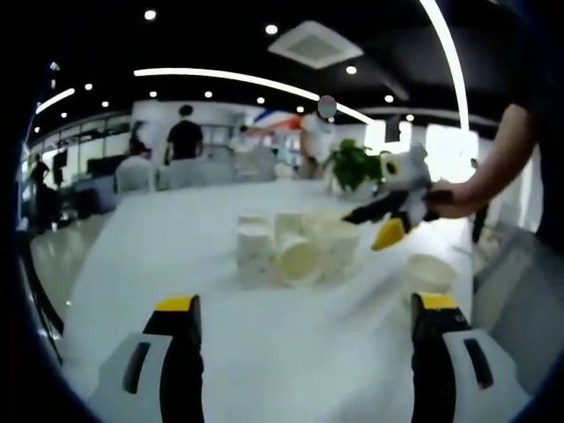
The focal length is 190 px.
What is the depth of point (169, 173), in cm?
88.9
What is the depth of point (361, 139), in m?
5.42
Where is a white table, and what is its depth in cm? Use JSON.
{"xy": [159, 256], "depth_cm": 29.3}
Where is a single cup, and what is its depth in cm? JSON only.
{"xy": [429, 273], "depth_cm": 19.6}
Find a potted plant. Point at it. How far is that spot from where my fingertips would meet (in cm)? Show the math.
Where the fingertips would meet: at (296, 288), depth ≈ 12.4 cm
Potted plant: at (352, 167), depth ≈ 84.6 cm
Ahead = object depth - fingertip depth = 84.6 - 12.4 = 72.2 cm
Right of the fingertips ≈ 24.7 cm
Down from the fingertips ≈ -28.0 cm
Straight-line distance = √(ahead² + right² + down²) = √(72.2² + 24.7² + (-28.0)²) = 81.3 cm
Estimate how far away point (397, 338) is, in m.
0.17
